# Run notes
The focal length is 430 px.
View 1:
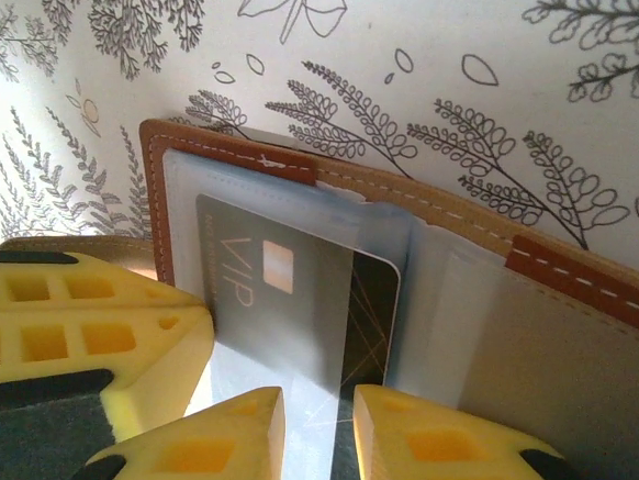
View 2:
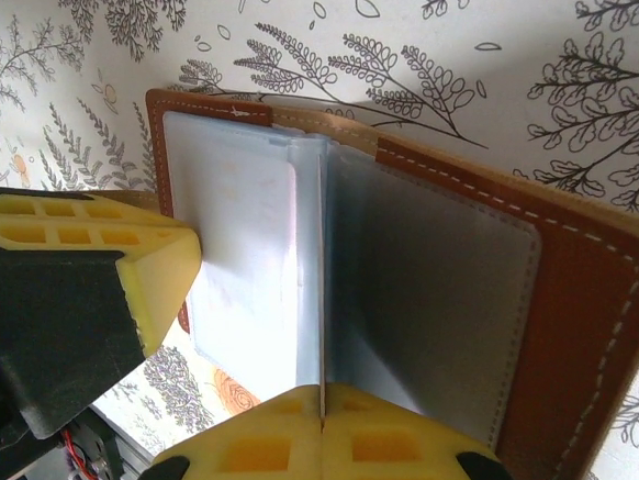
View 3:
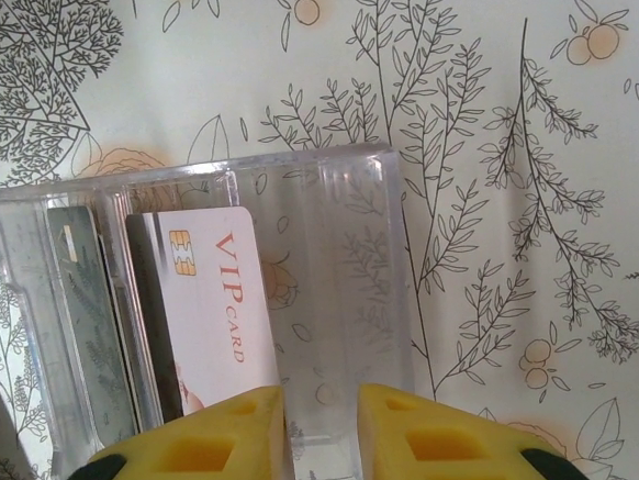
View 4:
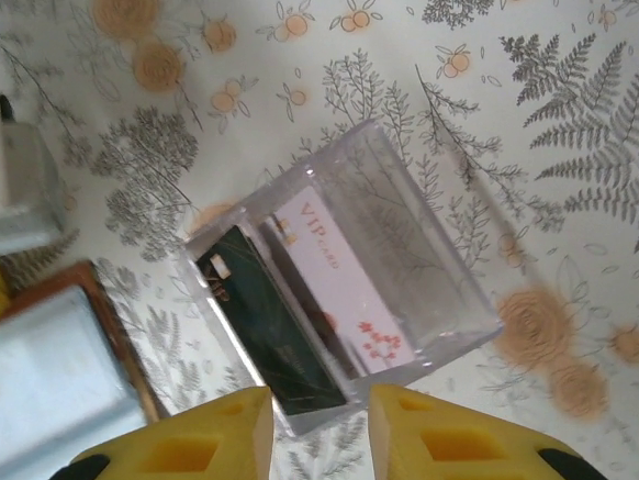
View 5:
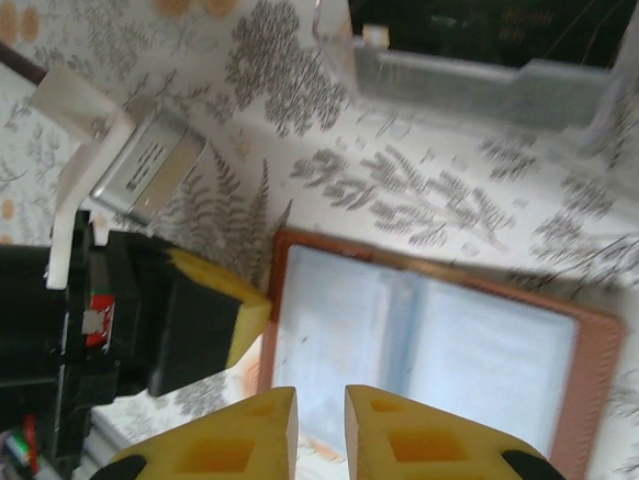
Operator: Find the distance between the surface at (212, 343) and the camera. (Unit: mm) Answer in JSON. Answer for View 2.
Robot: {"answer_mm": 167}
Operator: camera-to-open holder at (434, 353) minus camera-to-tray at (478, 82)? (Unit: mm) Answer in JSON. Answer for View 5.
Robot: {"answer_mm": 44}
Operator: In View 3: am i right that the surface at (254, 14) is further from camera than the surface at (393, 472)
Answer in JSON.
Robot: {"answer": true}
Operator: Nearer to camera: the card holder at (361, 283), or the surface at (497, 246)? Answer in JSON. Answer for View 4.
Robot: {"answer": "card holder at (361, 283)"}
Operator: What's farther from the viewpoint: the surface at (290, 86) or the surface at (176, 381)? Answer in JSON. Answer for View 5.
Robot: {"answer": "surface at (290, 86)"}
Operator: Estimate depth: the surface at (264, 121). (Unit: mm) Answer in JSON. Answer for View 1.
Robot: {"answer_mm": 98}
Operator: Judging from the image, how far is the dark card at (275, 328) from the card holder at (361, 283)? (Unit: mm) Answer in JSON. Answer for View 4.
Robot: {"answer_mm": 47}
